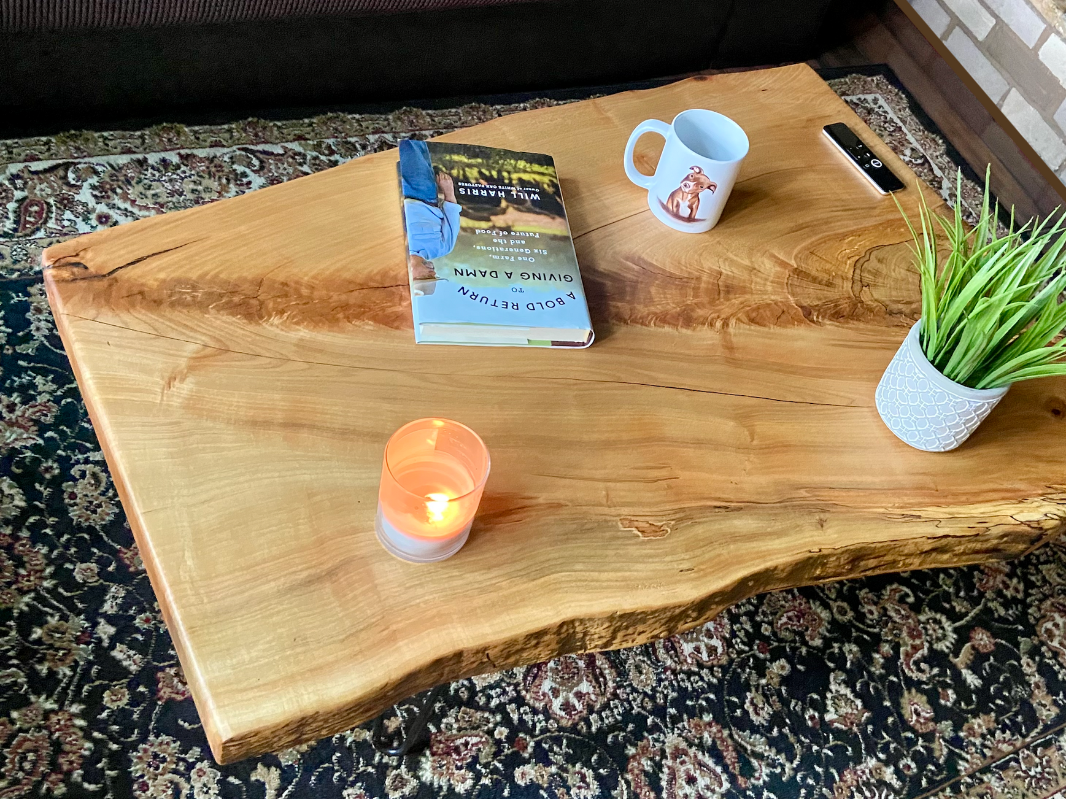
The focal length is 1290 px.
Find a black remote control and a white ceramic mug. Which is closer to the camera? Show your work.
Black remote control: at (863, 158), depth ≈ 130.7 cm
White ceramic mug: at (690, 167), depth ≈ 113.7 cm
Compare the depths: 113.7 < 130.7
Closer to the camera: white ceramic mug
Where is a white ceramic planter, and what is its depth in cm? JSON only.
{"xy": [929, 400], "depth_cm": 106.0}
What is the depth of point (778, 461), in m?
1.052
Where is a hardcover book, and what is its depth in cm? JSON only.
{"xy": [488, 247], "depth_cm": 108.7}
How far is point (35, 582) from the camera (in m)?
1.211
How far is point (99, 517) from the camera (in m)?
1.262
